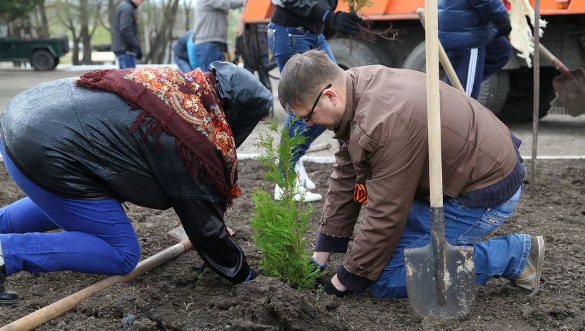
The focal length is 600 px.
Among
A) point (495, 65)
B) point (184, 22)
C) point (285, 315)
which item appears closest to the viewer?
point (285, 315)

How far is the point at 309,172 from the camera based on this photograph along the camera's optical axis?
5.27 m

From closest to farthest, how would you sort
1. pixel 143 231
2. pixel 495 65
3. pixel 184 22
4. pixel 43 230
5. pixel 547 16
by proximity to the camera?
1. pixel 43 230
2. pixel 143 231
3. pixel 495 65
4. pixel 547 16
5. pixel 184 22

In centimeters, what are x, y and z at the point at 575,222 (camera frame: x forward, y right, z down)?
(383, 180, 36)

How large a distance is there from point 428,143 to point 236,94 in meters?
0.83

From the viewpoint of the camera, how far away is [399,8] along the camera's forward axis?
297 inches

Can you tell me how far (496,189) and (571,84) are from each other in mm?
3741

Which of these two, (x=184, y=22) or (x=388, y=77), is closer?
(x=388, y=77)

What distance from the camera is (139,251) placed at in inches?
113

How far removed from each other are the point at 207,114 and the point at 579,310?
1.78 metres

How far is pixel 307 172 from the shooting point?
17.3 ft

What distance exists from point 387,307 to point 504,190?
732mm

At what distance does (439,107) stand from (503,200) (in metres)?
0.58

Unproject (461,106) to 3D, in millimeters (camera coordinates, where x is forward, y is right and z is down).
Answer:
(2539, 712, -249)

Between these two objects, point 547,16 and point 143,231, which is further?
point 547,16

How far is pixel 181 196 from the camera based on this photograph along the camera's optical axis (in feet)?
8.39

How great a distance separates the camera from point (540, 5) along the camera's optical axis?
6785mm

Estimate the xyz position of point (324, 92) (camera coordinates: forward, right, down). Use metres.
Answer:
(2.36, 0.12, -0.29)

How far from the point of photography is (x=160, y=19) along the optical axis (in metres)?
24.9

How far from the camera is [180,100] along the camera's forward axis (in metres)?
2.49

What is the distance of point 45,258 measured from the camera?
103 inches

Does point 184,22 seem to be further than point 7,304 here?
Yes

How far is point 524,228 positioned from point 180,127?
2.32m
